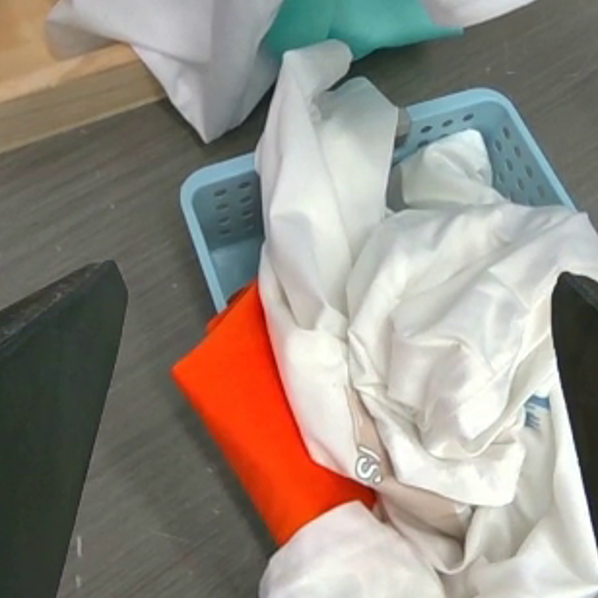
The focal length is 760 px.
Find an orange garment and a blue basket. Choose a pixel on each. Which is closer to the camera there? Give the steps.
Orange garment: at (228, 379), depth ≈ 34.5 cm
Blue basket: at (220, 195), depth ≈ 43.4 cm
Comparison: 34.5 < 43.4
Closer to the camera: orange garment
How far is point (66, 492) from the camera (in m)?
0.121
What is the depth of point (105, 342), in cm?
14.0
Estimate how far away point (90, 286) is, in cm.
13.2
